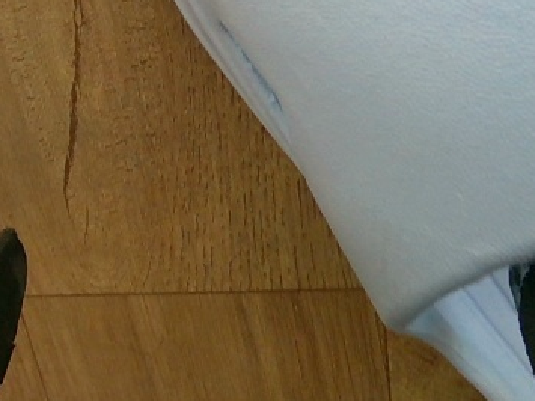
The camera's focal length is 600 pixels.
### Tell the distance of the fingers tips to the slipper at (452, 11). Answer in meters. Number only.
0.050

